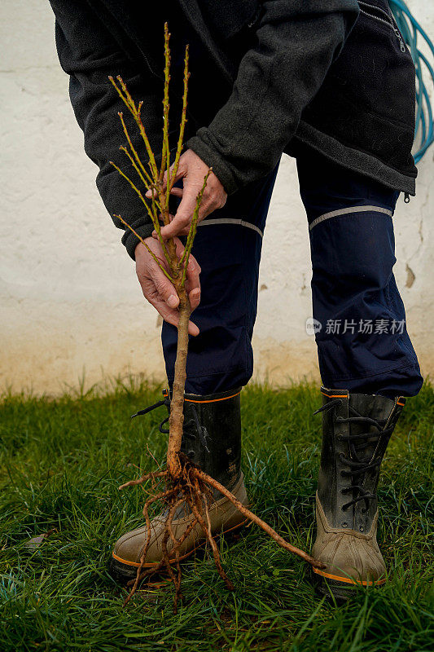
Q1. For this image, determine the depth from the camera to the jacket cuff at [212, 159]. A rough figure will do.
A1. Somewhere near 1.27 m.

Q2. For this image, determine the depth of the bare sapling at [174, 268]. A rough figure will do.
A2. Somewhere near 1.33 m.

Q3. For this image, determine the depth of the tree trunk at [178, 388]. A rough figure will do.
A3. Somewhere near 1.35 m.

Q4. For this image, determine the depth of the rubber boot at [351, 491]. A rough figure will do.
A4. Somewhere near 1.44 m.

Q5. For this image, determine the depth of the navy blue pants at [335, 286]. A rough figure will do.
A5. Somewhere near 1.47 m.

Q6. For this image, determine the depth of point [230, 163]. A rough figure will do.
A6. Somewhere near 1.28 m.

